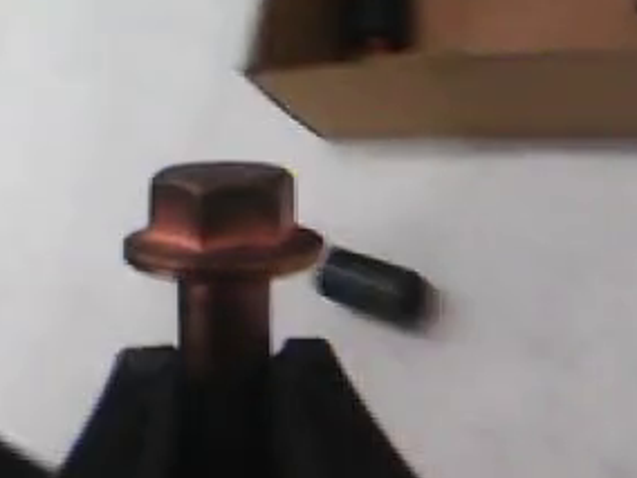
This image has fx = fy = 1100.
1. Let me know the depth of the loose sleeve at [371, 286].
35.4 cm
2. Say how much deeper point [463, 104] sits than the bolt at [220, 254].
24.7 cm
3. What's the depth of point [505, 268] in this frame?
34.8 cm
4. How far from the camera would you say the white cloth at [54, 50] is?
50.4 cm
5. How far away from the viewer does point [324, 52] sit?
39.4 cm
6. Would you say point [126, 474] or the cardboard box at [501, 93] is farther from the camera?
the cardboard box at [501, 93]
